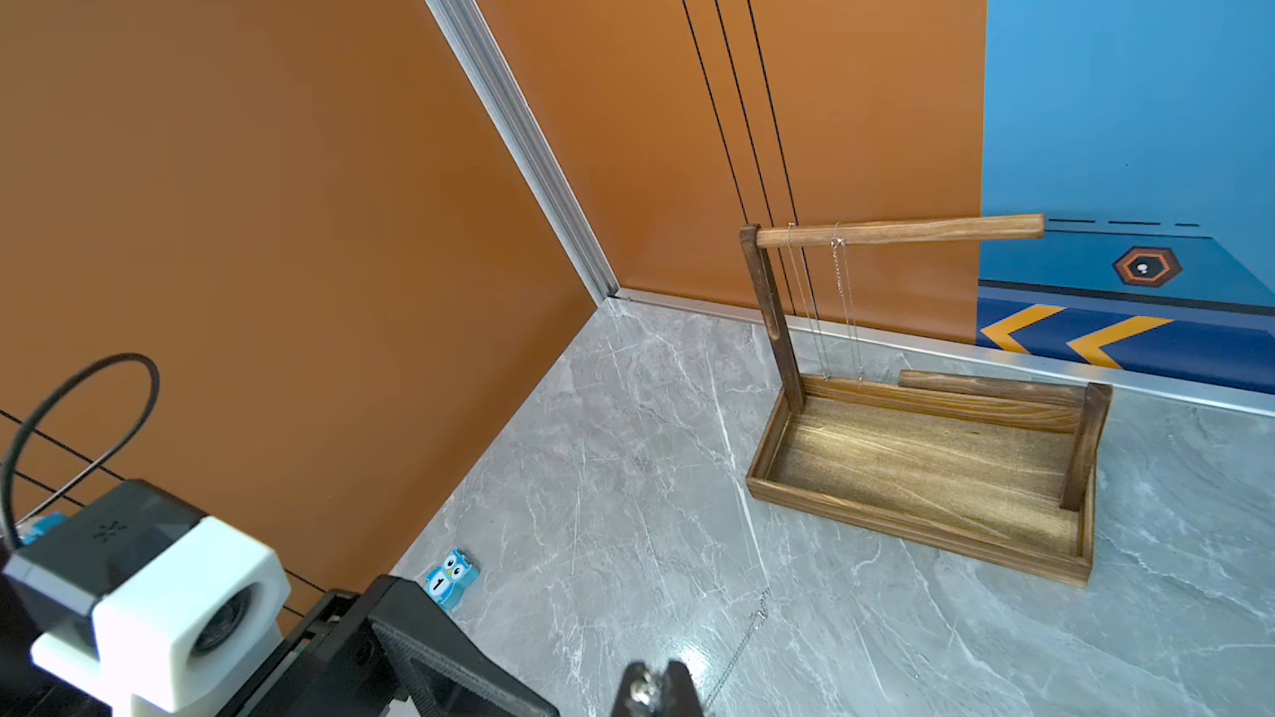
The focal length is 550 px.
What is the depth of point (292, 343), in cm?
67.1
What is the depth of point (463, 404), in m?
0.859
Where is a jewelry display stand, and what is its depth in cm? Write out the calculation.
Pixel: (924, 477)
Opposite edges: (774, 407), (1110, 399)
Size in the image = sqrt((1110 - 774)^2 + (407 - 399)^2) = 336 px
Real size: about 32.1 cm
Distance from the camera = focal length * real size / size in the image = 550 * 32.1 / 336 = 52.5 cm
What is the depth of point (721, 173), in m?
0.702
